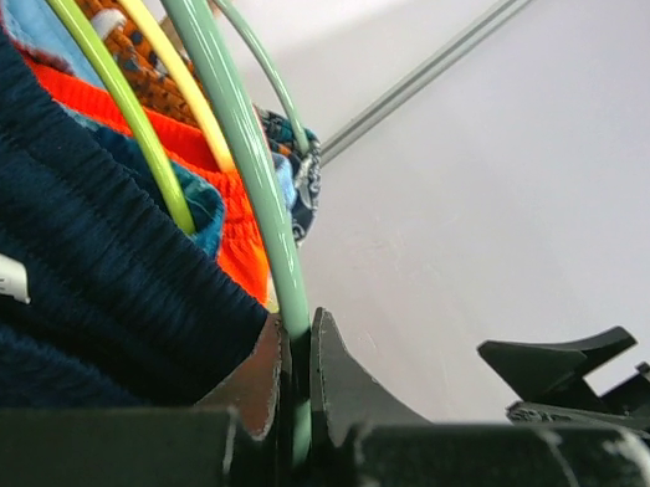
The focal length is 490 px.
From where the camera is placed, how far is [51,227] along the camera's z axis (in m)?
0.12

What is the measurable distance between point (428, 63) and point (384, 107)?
106 millimetres

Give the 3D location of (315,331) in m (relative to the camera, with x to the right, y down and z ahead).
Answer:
(-0.003, 0.022, 0.123)

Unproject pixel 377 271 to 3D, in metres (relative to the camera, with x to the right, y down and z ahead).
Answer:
(0.102, 0.055, 0.959)

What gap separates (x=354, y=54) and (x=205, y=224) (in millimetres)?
611

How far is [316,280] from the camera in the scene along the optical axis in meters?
1.01

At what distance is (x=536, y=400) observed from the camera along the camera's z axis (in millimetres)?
406

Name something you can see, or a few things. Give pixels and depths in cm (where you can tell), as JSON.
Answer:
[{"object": "shorts", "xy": [67, 272], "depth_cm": 12.4}, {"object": "hanger", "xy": [230, 134]}]

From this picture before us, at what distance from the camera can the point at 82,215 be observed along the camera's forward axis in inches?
4.83

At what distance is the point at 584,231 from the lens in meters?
0.81

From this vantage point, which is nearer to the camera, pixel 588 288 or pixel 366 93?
pixel 588 288

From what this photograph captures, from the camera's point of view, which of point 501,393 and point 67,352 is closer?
point 67,352

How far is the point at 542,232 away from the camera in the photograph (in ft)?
2.76

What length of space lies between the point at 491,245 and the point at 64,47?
0.76 metres

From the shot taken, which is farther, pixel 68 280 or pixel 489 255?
pixel 489 255

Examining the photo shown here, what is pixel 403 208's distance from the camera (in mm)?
936

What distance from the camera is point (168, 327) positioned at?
13.5 centimetres

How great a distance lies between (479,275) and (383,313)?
19.6 cm
